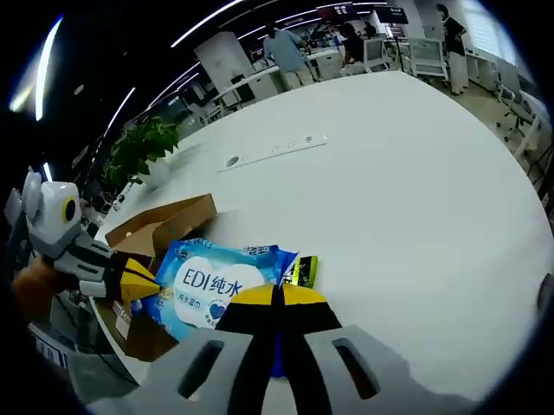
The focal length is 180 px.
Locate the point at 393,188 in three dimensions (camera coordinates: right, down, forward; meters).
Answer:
(0.164, -0.022, 0.222)

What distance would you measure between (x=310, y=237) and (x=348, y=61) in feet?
8.431

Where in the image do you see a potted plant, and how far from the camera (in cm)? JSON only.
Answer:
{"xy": [143, 147], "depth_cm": 53.3}

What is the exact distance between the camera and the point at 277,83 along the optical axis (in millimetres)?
2599

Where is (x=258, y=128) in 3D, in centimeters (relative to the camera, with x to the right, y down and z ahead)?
(-6.5, -25.2, 56.8)

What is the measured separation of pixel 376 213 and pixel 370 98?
0.418 meters

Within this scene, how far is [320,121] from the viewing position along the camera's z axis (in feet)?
1.417

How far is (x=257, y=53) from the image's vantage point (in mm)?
4283

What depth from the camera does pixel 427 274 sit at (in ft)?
0.443

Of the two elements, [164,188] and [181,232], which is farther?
[164,188]

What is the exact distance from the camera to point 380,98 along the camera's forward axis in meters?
0.410

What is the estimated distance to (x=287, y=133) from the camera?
45.3cm

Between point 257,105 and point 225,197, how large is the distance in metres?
0.657

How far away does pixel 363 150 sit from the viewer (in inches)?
11.71

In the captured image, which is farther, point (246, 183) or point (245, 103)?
point (245, 103)

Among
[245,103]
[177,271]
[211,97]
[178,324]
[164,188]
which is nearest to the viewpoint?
[178,324]

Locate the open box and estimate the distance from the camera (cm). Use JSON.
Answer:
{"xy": [160, 226], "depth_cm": 20.2}

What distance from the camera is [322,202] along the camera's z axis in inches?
10.27

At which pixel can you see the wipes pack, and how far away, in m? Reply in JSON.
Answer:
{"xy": [216, 290], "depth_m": 0.141}

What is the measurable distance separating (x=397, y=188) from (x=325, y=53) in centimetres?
298.4
